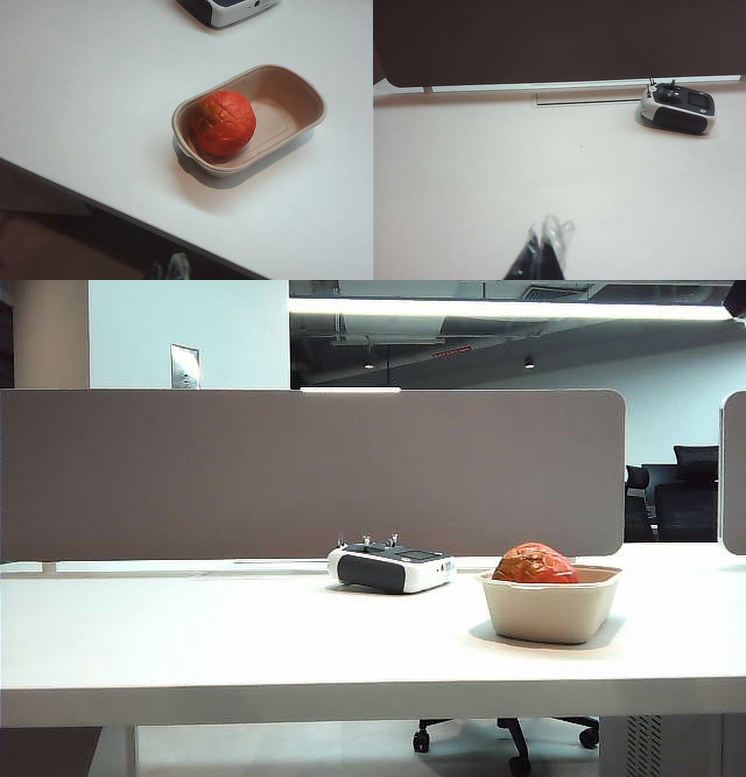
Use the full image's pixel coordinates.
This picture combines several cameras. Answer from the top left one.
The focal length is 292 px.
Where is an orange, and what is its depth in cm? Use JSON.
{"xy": [223, 122], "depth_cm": 31.0}
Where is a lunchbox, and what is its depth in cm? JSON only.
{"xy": [298, 90], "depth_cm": 38.5}
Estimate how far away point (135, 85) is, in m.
0.43
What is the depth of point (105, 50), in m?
0.46
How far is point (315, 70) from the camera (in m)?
0.46
